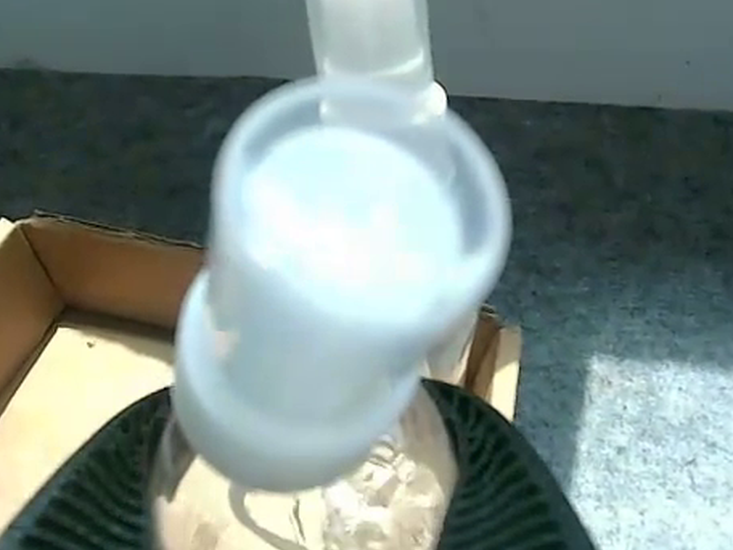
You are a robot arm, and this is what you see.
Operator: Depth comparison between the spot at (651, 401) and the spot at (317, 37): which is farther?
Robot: spot at (651, 401)
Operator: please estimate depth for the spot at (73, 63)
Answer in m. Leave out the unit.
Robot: 0.319
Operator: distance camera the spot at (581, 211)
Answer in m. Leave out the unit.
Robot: 0.272
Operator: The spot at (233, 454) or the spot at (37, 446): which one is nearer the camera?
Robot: spot at (233, 454)
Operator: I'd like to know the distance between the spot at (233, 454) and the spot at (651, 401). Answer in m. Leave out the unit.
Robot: 0.161
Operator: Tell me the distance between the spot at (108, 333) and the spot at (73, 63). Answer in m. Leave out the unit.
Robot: 0.152
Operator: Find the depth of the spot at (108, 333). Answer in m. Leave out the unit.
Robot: 0.232
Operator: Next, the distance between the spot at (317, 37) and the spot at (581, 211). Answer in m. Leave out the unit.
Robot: 0.188
